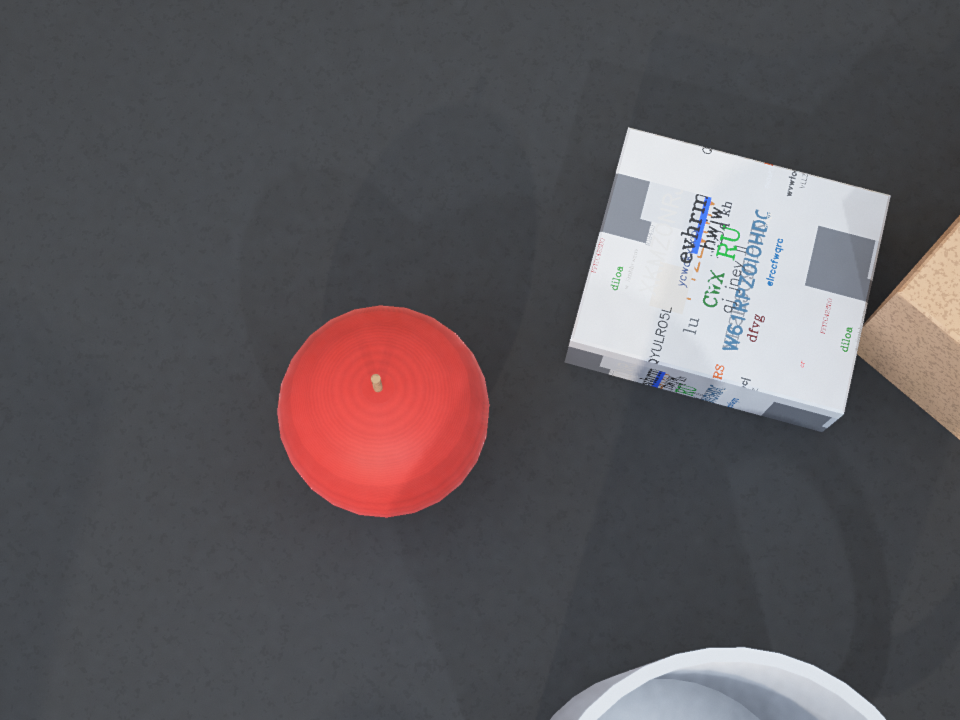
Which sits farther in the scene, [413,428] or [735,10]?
[735,10]

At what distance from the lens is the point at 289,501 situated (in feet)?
1.38

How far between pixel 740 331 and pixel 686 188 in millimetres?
48

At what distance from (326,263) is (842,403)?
6.54 inches

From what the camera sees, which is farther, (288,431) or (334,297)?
(334,297)

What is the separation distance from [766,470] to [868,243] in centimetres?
7.6

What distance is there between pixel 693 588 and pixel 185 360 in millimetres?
173

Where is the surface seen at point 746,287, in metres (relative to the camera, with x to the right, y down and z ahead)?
(0.080, -0.022, 0.411)

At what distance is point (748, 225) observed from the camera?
1.364ft

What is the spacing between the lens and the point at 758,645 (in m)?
0.41

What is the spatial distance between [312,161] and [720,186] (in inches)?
5.22

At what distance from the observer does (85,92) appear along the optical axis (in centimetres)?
45.4

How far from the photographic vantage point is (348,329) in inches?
15.02

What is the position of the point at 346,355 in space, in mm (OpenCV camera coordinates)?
(-37, -1, 375)

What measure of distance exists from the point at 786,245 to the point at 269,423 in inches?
6.61

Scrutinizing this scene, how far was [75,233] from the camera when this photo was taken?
0.44 m

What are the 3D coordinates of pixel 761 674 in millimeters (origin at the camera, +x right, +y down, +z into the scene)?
(66, 74, 321)

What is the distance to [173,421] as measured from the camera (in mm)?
426

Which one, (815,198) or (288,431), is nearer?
(288,431)

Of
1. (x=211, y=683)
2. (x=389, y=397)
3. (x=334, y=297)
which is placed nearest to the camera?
(x=389, y=397)

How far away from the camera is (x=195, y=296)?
436mm

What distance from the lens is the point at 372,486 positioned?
37.5 centimetres

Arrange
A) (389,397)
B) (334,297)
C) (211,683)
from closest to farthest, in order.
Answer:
(389,397)
(211,683)
(334,297)
